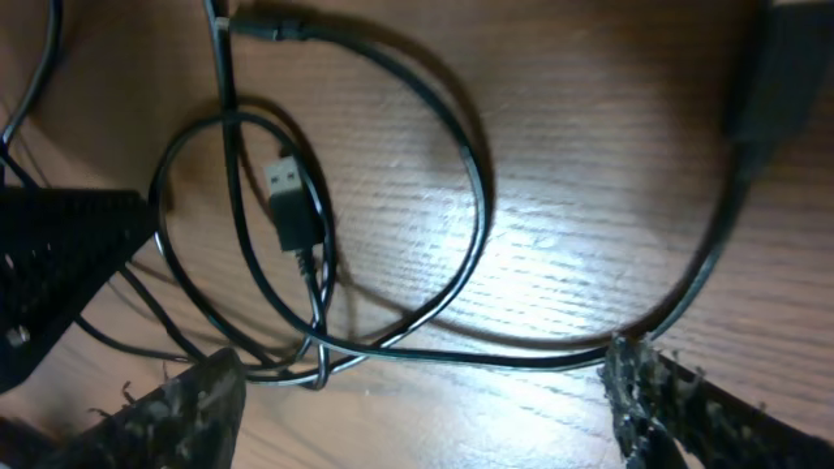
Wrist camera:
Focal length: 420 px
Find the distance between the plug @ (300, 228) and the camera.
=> 0.16 m
